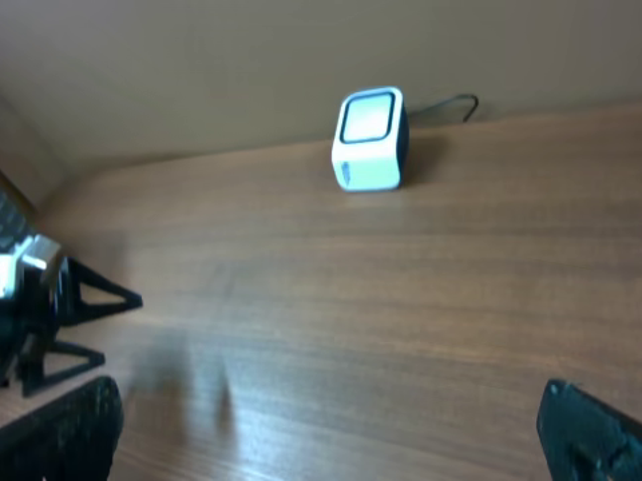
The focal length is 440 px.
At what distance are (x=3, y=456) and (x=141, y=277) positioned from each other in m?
0.606

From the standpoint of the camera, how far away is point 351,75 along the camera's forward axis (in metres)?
0.642

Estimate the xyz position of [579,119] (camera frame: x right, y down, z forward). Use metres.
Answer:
(0.330, -0.155, 0.542)

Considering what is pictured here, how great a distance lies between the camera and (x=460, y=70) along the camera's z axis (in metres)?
0.586

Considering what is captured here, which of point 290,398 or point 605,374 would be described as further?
point 290,398

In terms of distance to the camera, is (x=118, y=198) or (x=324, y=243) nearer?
(x=324, y=243)

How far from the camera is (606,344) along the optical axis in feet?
1.110

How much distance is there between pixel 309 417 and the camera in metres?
0.384

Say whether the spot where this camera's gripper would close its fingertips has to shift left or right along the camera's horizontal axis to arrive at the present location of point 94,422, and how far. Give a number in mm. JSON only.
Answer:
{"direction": "left", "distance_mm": 46}

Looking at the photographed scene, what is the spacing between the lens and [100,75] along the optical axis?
79.5cm

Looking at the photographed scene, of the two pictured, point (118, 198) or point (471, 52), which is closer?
point (471, 52)

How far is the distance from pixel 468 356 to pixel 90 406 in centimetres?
34.2

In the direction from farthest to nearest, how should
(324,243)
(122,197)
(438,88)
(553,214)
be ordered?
(122,197), (438,88), (324,243), (553,214)

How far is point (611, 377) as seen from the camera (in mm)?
320

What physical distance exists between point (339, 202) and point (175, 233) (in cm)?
27.1

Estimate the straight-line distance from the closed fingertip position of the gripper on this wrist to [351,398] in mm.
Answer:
307

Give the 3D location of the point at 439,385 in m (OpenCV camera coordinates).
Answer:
(0.100, 0.122, 0.362)

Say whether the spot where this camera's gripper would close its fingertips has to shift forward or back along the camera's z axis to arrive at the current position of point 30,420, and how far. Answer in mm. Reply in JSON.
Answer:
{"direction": "back", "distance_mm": 23}

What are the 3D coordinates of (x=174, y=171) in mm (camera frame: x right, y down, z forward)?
(-283, -133, 845)

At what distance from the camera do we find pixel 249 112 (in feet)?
2.477

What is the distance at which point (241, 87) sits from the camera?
2.362 ft

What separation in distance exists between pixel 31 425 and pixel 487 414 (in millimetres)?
333

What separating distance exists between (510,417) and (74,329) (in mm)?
553

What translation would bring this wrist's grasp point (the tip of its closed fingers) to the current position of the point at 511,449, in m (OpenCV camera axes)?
(0.136, 0.117, 0.215)

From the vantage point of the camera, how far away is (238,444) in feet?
1.277

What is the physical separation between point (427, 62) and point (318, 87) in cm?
17.1

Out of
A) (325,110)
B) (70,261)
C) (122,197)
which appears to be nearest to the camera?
(70,261)
